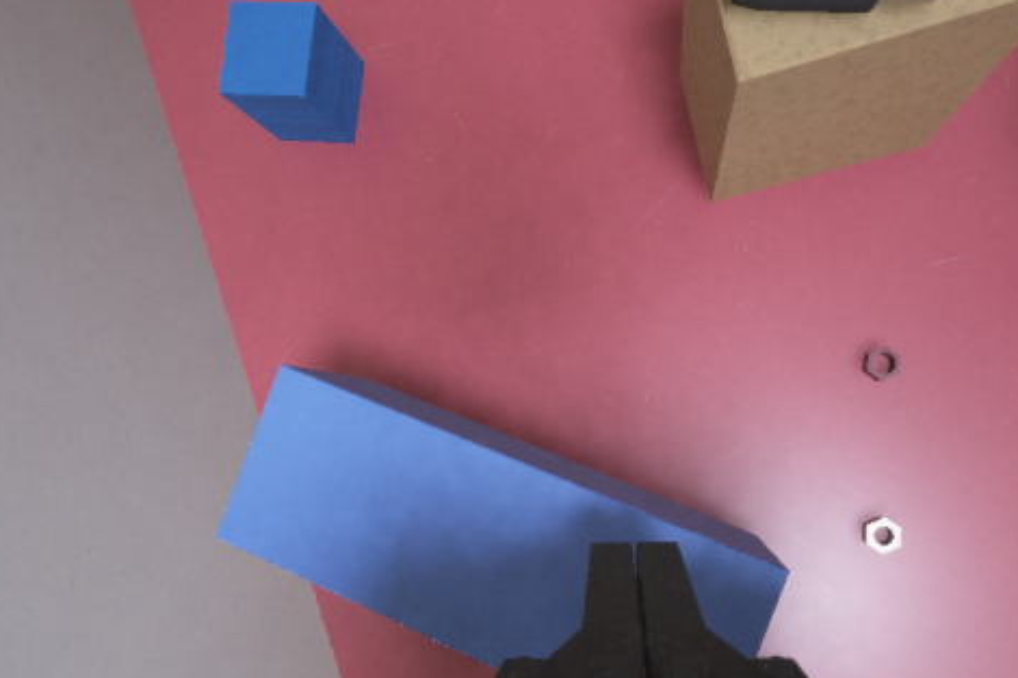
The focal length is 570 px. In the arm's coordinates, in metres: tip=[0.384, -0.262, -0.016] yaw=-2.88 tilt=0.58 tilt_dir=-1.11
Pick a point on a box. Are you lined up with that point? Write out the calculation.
Box: at (893, 55)
Going straight down, the gripper lands at: (636, 554)
Gap right in the image ≈ 0.060 m
Gap up in the image ≈ 0.116 m
Image right, in the arm's axes = (cos(yaw), sin(yaw)) = (cos(-2.88), sin(-2.88)) = (-0.966, -0.259)
Image up, in the arm's axes = (-sin(yaw), cos(yaw)) = (0.259, -0.966)
Move = gap right × image right + gap up × image up = 0.060 × (-0.966, -0.259) + 0.116 × (0.259, -0.966) = (-0.028, -0.128) m
New position = tip + move = (0.384, -0.262) + (-0.028, -0.128) = (0.356, -0.390) m
Distance to move = √((-0.028)² + (-0.128)²) = 0.131 m
Lined up (within 0.02 m)? 0.131 ≥ 0.02, so no
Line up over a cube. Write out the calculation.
Cube: at (291, 72)
Going straight down, the gripper lands at: (636, 554)
Gap right in the image ≈ -0.111 m
Gap up in the image ≈ 0.149 m
Image right, in the arm's axes = (cos(yaw), sin(yaw)) = (cos(-2.88), sin(-2.88)) = (-0.966, -0.259)
Image up, in the arm's axes = (-sin(yaw), cos(yaw)) = (0.259, -0.966)
Move = gap right × image right + gap up × image up = -0.111 × (-0.966, -0.259) + 0.149 × (0.259, -0.966) = (0.146, -0.115) m
New position = tip + move = (0.384, -0.262) + (0.146, -0.115) = (0.530, -0.377) m
Distance to move = √(0.146² + (-0.115)²) = 0.186 m
Lined up to begin with (within 0.02 m)? 0.186 ≥ 0.02, so no
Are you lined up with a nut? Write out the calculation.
Nut: at (889, 540)
Going straight down, the gripper lands at: (636, 554)
Gap right in the image ≈ 0.077 m
Gap up in the image ≈ -0.004 m
Image right, in the arm's axes = (cos(yaw), sin(yaw)) = (cos(-2.88), sin(-2.88)) = (-0.966, -0.259)
Image up, in the arm's axes = (-sin(yaw), cos(yaw)) = (0.259, -0.966)
Move = gap right × image right + gap up × image up = 0.077 × (-0.966, -0.259) + (-0.004) × (0.259, -0.966) = (-0.075, -0.016) m
New position = tip + move = (0.384, -0.262) + (-0.075, -0.016) = (0.309, -0.278) m
Distance to move = √((-0.075)² + (-0.016)²) = 0.077 m
Lined up (within 0.02 m)? 0.077 ≥ 0.02, so no
